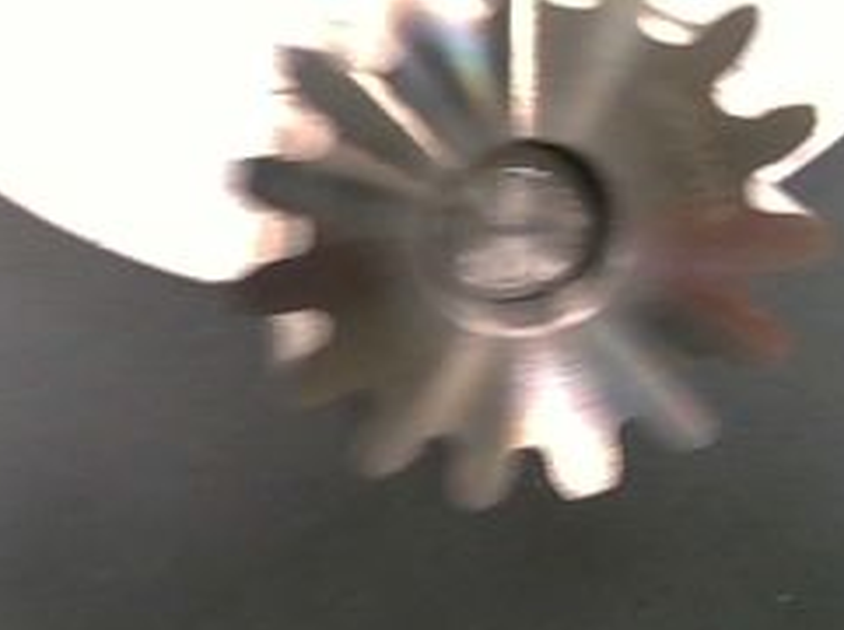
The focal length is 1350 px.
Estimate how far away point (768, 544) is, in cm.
16.3
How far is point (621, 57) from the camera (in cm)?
10.2
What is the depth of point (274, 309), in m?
0.11
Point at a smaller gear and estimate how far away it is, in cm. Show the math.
Location: (530, 211)
Edge pixels: (292, 377), (716, 104)
Size in pixels = sqrt((716 - 292)^2 + (377 - 104)^2) = 504 px
Physical size ≈ 4.0 cm
Distance from the camera = focal length * physical size / size in pixels = 1350 * 4.0 / 504 = 10.7 cm
